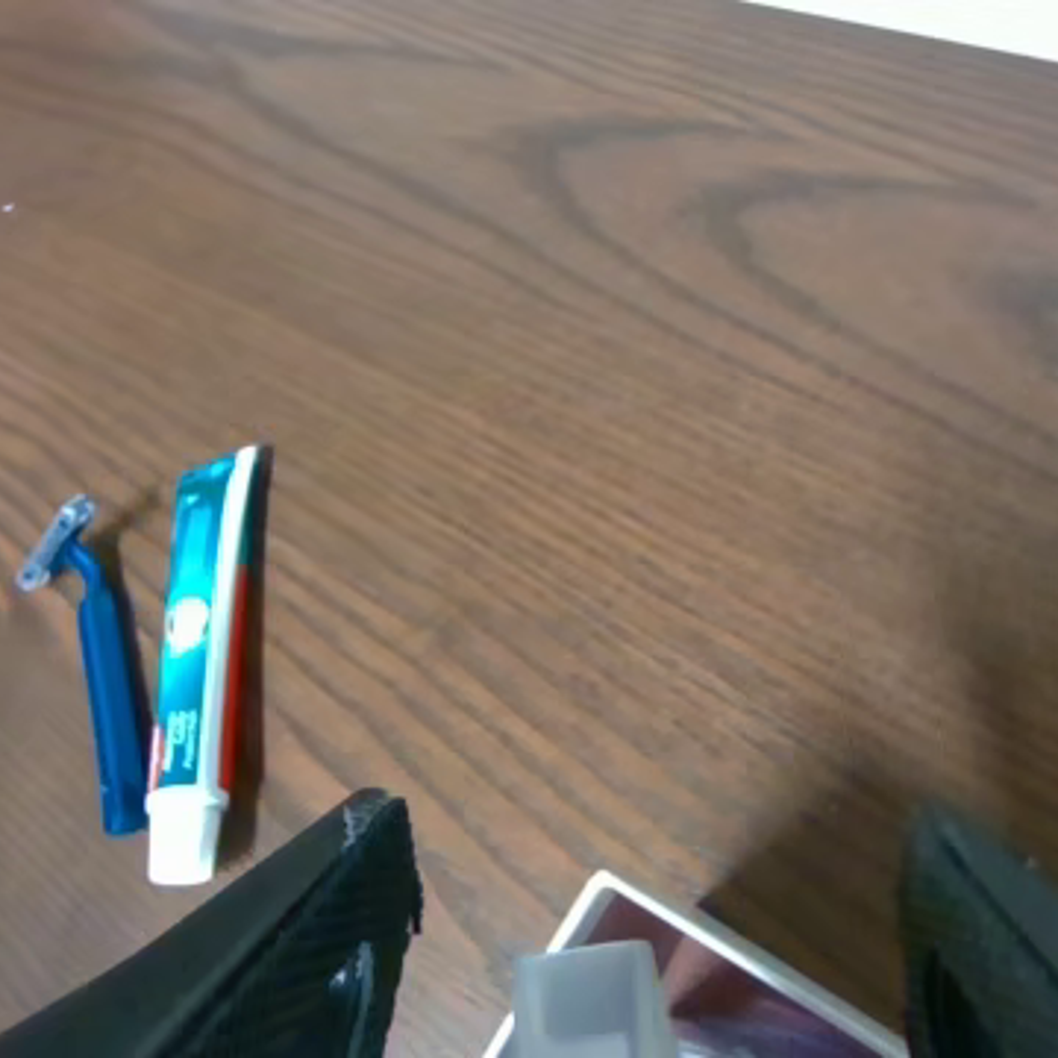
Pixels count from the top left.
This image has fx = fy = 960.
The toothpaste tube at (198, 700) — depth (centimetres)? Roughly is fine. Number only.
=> 28
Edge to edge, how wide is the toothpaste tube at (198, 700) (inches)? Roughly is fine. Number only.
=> 1
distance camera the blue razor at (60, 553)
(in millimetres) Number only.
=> 324
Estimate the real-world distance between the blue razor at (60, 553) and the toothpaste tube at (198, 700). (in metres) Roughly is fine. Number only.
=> 0.09
